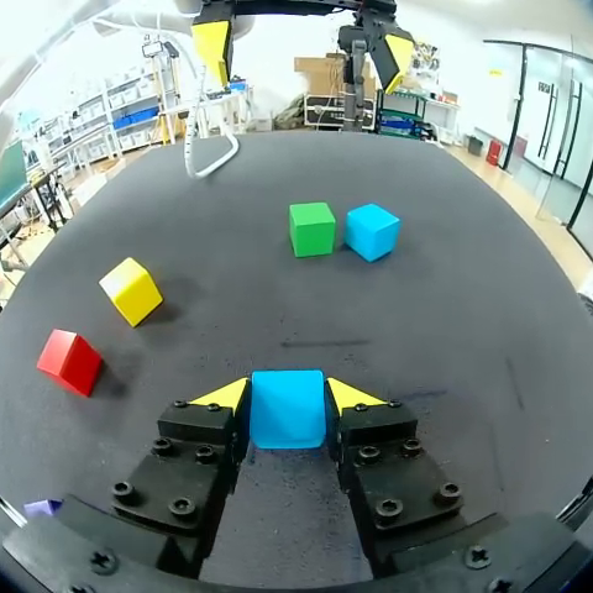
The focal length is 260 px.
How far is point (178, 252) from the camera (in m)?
0.21
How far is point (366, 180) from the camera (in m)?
0.30
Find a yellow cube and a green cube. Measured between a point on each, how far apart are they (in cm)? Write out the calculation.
Yellow cube: pixel (129, 284), depth ≈ 14.0 cm
Green cube: pixel (311, 221), depth ≈ 18.2 cm
Gap in the image plane ≈ 12.4 cm
Depth gap = 18.2 − 14.0 = 4.2 cm
Straight-line distance = √(gap in the image plane² + depth gap²) = √(12.4² + 4.2²) = 13.1 cm
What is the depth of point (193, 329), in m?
0.15
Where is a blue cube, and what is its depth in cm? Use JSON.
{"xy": [372, 227], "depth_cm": 17.8}
